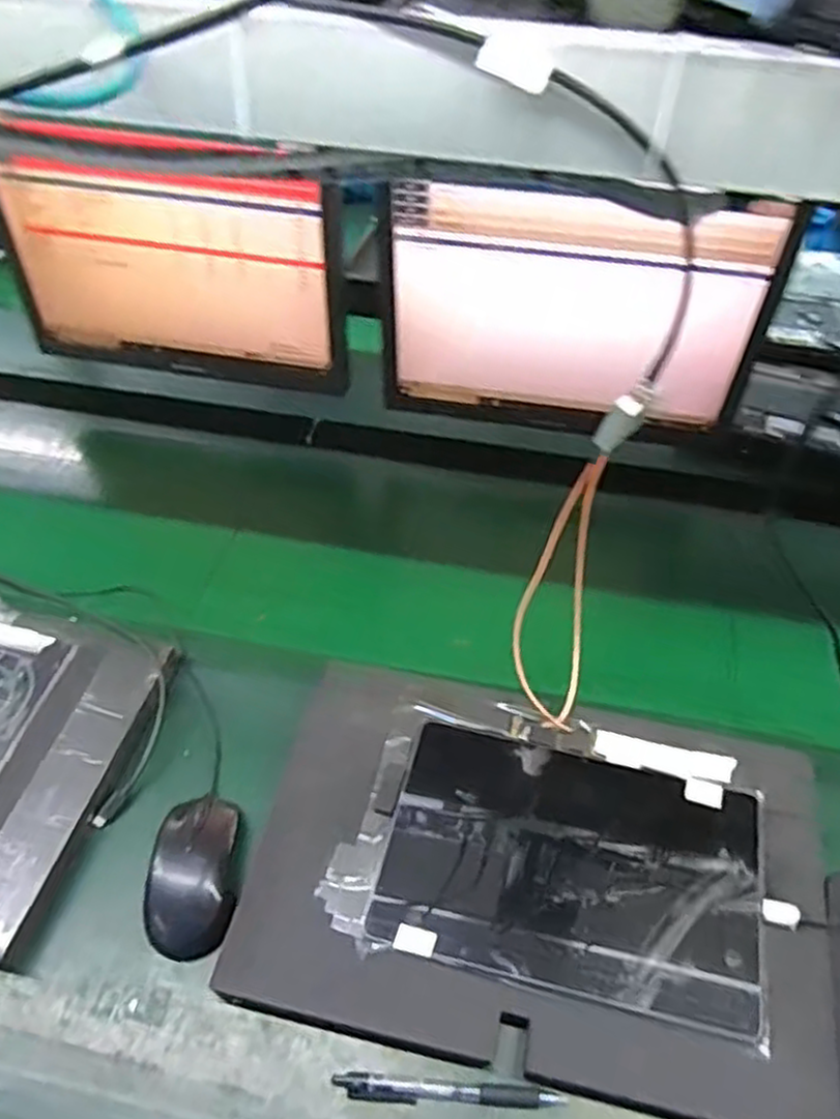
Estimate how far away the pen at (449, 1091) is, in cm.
46.7
